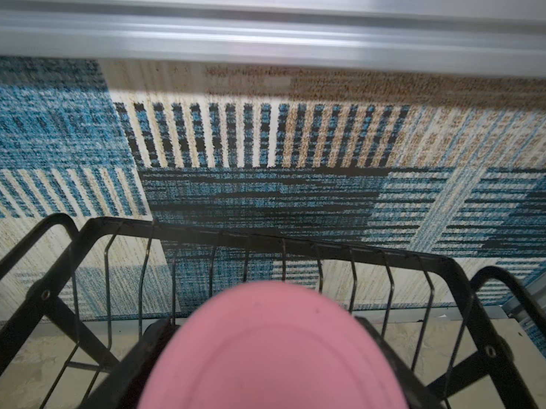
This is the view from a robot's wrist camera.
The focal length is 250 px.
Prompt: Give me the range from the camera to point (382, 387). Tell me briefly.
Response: The depth of point (382, 387) is 64 millimetres.

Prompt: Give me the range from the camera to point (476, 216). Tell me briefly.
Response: The depth of point (476, 216) is 318 millimetres.

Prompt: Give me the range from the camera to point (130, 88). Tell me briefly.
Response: The depth of point (130, 88) is 187 millimetres.

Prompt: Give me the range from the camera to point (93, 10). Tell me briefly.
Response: The depth of point (93, 10) is 102 millimetres.

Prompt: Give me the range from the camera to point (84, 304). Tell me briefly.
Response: The depth of point (84, 304) is 370 millimetres.

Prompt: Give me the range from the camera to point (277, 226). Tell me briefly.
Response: The depth of point (277, 226) is 304 millimetres.

